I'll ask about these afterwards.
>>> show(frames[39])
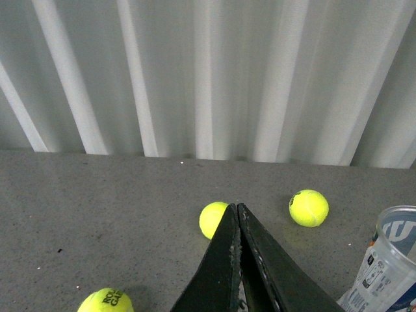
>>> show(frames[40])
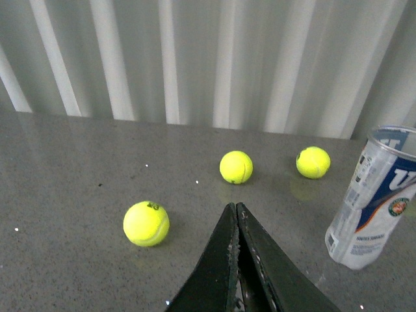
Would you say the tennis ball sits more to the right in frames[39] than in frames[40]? yes
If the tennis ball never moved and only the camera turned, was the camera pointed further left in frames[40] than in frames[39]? no
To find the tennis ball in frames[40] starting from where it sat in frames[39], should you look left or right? left
